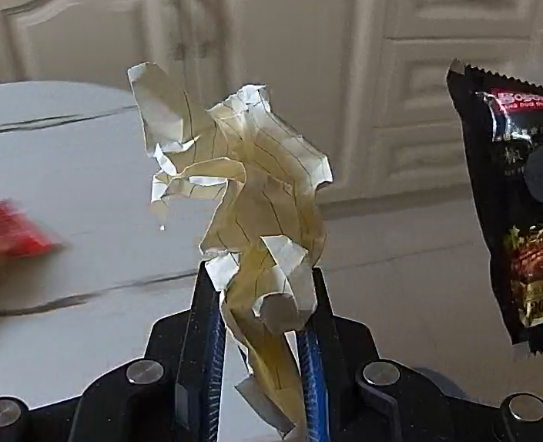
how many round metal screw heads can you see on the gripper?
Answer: Four screw heads
What distance is the counter @ (71,176) from the camera at? Reply in plain English.
Answer: I'd say 0.340 m.
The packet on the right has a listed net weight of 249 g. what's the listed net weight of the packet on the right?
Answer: The packet's listed net weight is 249 g.
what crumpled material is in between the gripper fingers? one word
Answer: Paper
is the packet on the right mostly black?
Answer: Yes, the packet on the right is mostly black.
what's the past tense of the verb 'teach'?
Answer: Taught
